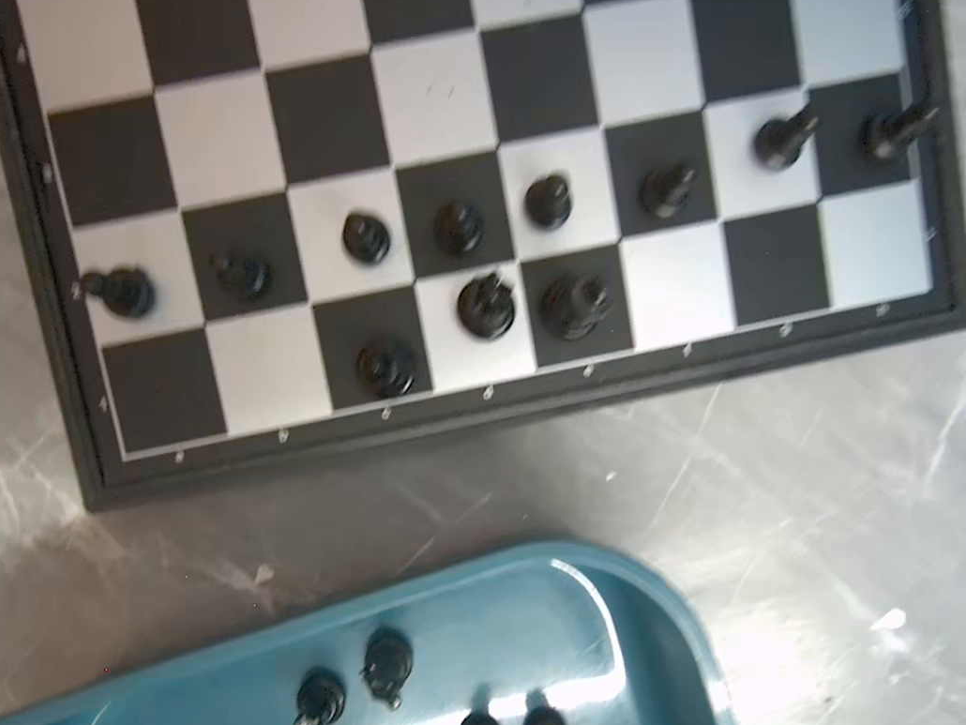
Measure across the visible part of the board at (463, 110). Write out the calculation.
Physical size ≈ 31.3 cm
Endpoints: (15, 203), (939, 13)
Size in the image = sqrt((939 - 15)^2 + (203 - 13)^2) = 943 px
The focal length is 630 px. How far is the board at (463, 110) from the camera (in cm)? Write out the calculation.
Distance = focal length * physical size / size in the image = 630 * 31.3 / 943 = 20.9 cm
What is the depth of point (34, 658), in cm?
23.7
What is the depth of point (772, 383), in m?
0.24
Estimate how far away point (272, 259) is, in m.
0.21
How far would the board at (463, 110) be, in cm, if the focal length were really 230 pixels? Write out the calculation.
Distance = focal length * physical size / size in the image = 230 * 31.3 / 943 = 7.6 cm
